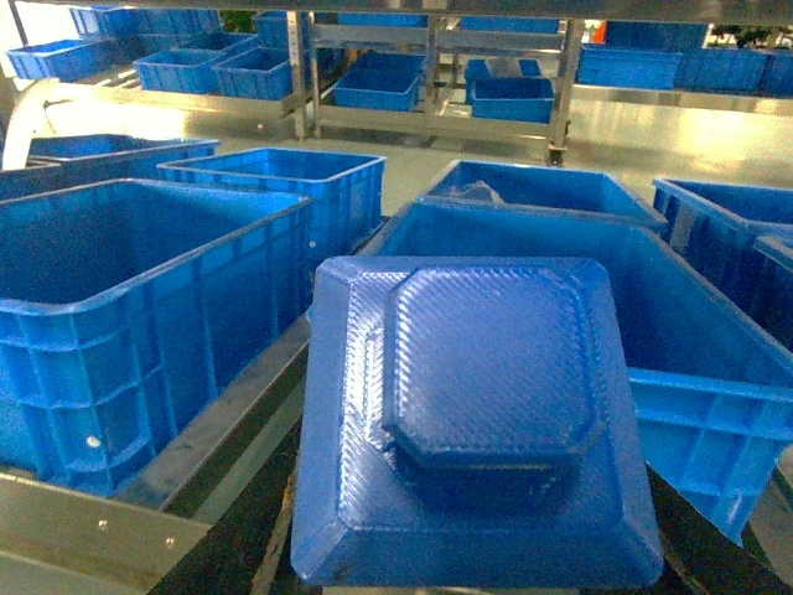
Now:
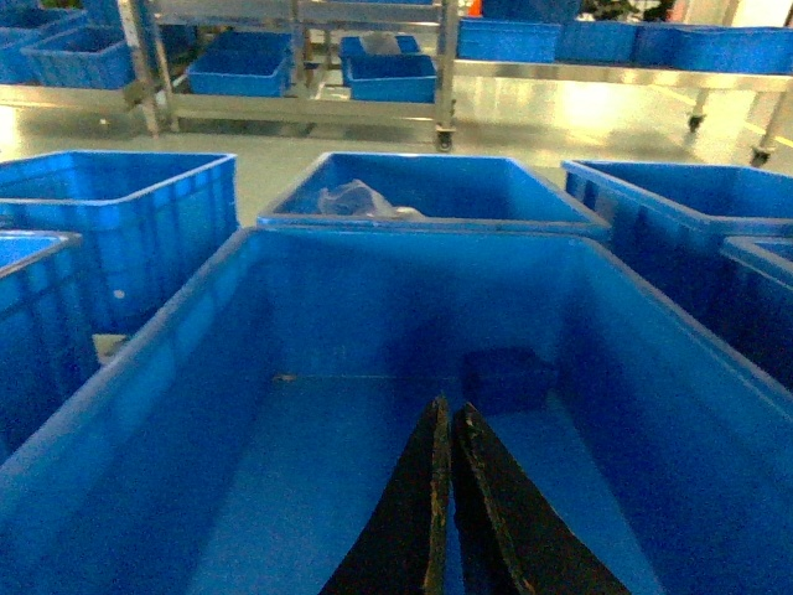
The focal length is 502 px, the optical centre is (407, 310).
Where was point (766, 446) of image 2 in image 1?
[709, 326]
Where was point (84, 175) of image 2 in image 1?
[274, 166]
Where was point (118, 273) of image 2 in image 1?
[315, 229]
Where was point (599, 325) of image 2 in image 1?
[643, 283]
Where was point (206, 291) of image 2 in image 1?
[396, 229]
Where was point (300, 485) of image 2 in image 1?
hidden
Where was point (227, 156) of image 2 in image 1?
[380, 158]
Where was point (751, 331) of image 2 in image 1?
[765, 303]
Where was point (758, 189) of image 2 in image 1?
out of view
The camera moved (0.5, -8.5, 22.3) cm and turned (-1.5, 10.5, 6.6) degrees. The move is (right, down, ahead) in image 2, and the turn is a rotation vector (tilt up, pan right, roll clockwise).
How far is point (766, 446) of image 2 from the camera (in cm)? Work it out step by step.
Same point in image 1: (709, 326)
Lens distortion: small
With the camera's turn undone = (709, 326) rotated by (1.5, -10.5, -6.6) degrees = (594, 285)
Parallax in x = 594 − 766 = -172 px
Pixels from centre = 594 − 407 = 187 px
Depth = (focal length × move right − pixels from centre × move ahead) / parallax = (502 × 0.5 − 187 × 22.3) / (-172) = (251 − 4170.1) / (-172) = -3919.1 / (-172) = 22.8 cm
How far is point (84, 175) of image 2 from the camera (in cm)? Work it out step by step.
Same point in image 1: (274, 166)
Lens distortion: small
With the camera's turn undone = (274, 166) rotated by (1.5, -10.5, -6.6) degrees = (150, 164)
Parallax in x = 150 − 84 = 66 px
Pixels from centre = 150 − 407 = -257 px
Depth = (focal length × move right − pixels from centre × move ahead) / parallax = (502 × 0.5 − (-257) × 22.3) / 66 = (251 − (-5731.1)) / 66 = 5982.1 / 66 = 90.6 cm
